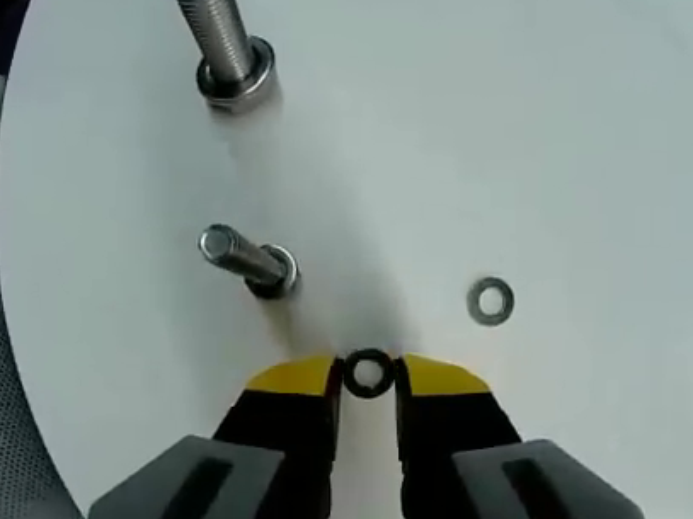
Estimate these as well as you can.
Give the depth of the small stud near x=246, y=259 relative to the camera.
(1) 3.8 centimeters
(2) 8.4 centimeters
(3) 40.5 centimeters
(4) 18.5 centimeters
(2)
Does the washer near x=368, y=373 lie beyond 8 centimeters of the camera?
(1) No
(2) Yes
(2)
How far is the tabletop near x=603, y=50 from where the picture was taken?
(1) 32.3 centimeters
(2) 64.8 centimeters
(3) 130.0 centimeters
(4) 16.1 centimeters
(4)
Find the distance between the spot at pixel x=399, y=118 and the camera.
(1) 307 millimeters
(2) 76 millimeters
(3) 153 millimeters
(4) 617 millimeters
(3)
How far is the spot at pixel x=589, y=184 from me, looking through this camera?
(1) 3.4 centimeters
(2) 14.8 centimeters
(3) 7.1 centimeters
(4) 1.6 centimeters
(2)
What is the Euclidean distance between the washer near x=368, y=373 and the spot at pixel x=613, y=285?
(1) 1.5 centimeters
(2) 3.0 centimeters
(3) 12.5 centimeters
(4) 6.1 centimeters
(3)
